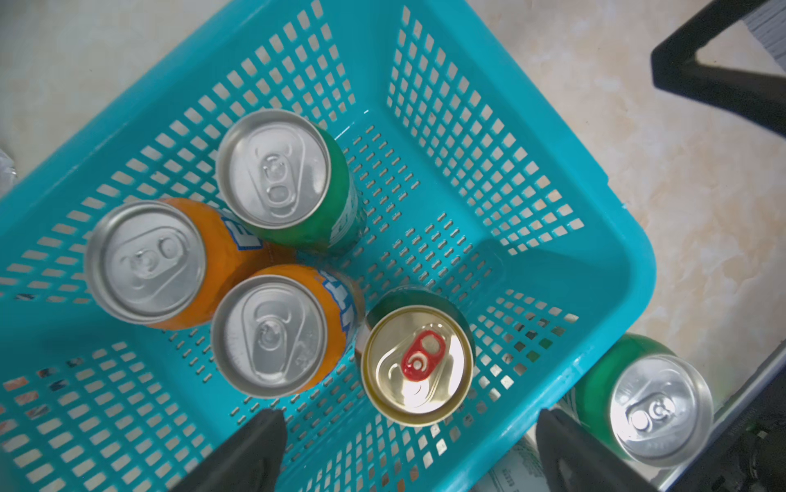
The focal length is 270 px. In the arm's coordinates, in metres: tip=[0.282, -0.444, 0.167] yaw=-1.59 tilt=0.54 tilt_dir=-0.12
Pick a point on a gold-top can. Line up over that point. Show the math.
Gold-top can: at (418, 363)
Where the gripper would land: (398, 380)
Offset right in the picture ~ 0.009 m
Offset up in the picture ~ 0.007 m
Picture right, in the arm's axes = (cos(yaw), sin(yaw)) = (cos(-1.59), sin(-1.59)) = (-0.019, -1.000)
Picture up, in the arm's axes = (-sin(yaw), cos(yaw)) = (1.000, -0.019)
Move = offset right * picture right + offset up * picture up = 0.009 * (-0.019, -1.000) + 0.007 * (1.000, -0.019) = (0.007, -0.009) m
New position = tip + move = (0.282, -0.444) + (0.007, -0.009) = (0.289, -0.453) m
Distance to move = sqrt(0.007**2 + (-0.009)**2) = 0.011 m
Lined up already (within 0.02 m)? 0.011 < 0.02, so yes
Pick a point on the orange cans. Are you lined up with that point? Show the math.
Orange cans: at (271, 337)
Where the gripper would land: (398, 380)
Offset right in the picture ~ -0.059 m
Offset up in the picture ~ 0.020 m
Picture right, in the arm's axes = (cos(yaw), sin(yaw)) = (cos(-1.59), sin(-1.59)) = (-0.019, -1.000)
Picture up, in the arm's axes = (-sin(yaw), cos(yaw)) = (1.000, -0.019)
Move = offset right * picture right + offset up * picture up = -0.059 * (-0.019, -1.000) + 0.020 * (1.000, -0.019) = (0.021, 0.059) m
New position = tip + move = (0.282, -0.444) + (0.021, 0.059) = (0.303, -0.385) m
Distance to move = sqrt(0.021**2 + 0.059**2) = 0.063 m
Lined up (within 0.02 m)? 0.063 >= 0.02, so no
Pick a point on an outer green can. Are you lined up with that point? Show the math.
Outer green can: at (660, 411)
Where the gripper would land: (398, 380)
Offset right in the picture ~ 0.131 m
Offset up in the picture ~ -0.018 m
Picture right, in the arm's axes = (cos(yaw), sin(yaw)) = (cos(-1.59), sin(-1.59)) = (-0.019, -1.000)
Picture up, in the arm's axes = (-sin(yaw), cos(yaw)) = (1.000, -0.019)
Move = offset right * picture right + offset up * picture up = 0.131 * (-0.019, -1.000) + (-0.018) * (1.000, -0.019) = (-0.020, -0.131) m
New position = tip + move = (0.282, -0.444) + (-0.020, -0.131) = (0.262, -0.575) m
Distance to move = sqrt((-0.020)**2 + (-0.131)**2) = 0.133 m
Lined up (within 0.02 m)? 0.133 >= 0.02, so no
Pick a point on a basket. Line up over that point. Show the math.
Basket: at (617, 255)
Where the gripper would land: (398, 380)
Offset right in the picture ~ 0.119 m
Offset up in the picture ~ 0.055 m
Picture right, in the arm's axes = (cos(yaw), sin(yaw)) = (cos(-1.59), sin(-1.59)) = (-0.019, -1.000)
Picture up, in the arm's axes = (-sin(yaw), cos(yaw)) = (1.000, -0.019)
Move = offset right * picture right + offset up * picture up = 0.119 * (-0.019, -1.000) + 0.055 * (1.000, -0.019) = (0.053, -0.120) m
New position = tip + move = (0.282, -0.444) + (0.053, -0.120) = (0.335, -0.564) m
Distance to move = sqrt(0.053**2 + (-0.120)**2) = 0.131 m
Lined up already (within 0.02 m)? 0.131 >= 0.02, so no
